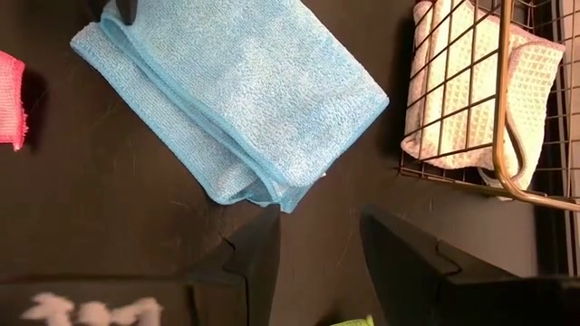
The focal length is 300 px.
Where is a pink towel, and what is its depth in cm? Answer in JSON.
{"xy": [13, 117], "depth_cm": 18.3}
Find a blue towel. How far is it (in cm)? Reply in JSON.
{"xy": [236, 76], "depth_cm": 22.2}
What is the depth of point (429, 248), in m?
0.069
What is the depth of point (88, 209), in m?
0.199
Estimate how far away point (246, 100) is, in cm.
21.9
